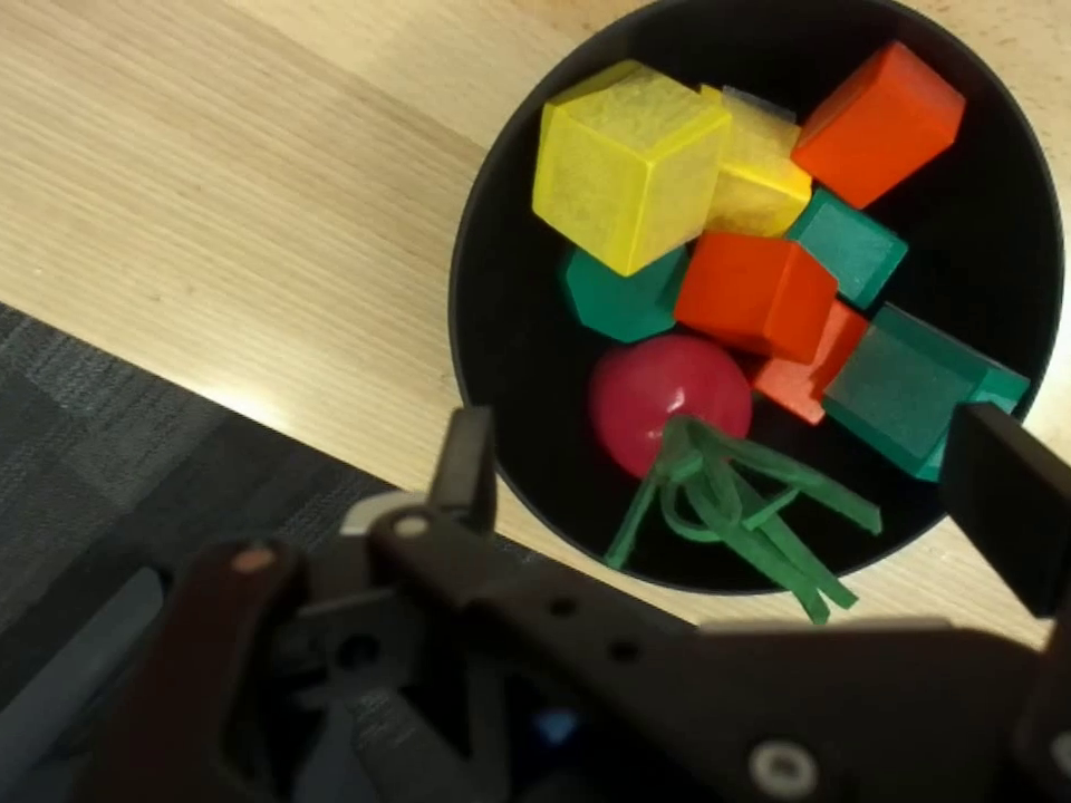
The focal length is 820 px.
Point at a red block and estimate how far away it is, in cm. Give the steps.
Location: (754, 291)
Endpoints: (688, 269), (827, 315)
Size in pixels = √((827 - 688)² + (315 - 269)²) = 146 px
Real size ≈ 4.2 cm
Distance = focal length · real size / size in pixels = 820 · 4.2 / 146 = 23.6 cm
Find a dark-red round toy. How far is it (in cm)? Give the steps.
Location: (654, 397)
Endpoints: (593, 427), (741, 368)
Size in pixels = √((741 - 593)² + (427 - 368)²) = 159 px
Real size ≈ 5.1 cm
Distance = focal length · real size / size in pixels = 820 · 5.1 / 159 = 26.3 cm
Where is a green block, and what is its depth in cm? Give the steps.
Location: (913, 386)
Endpoints: (884, 455), (959, 340)
Size in pixels = √((959 - 884)² + (455 - 340)²) = 137 px
Real size ≈ 3.9 cm
Distance = focal length · real size / size in pixels = 820 · 3.9 / 137 = 23.3 cm
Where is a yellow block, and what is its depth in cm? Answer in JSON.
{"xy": [629, 166], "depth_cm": 20.2}
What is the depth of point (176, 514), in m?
1.15
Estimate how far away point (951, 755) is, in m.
0.08
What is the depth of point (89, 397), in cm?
110.5
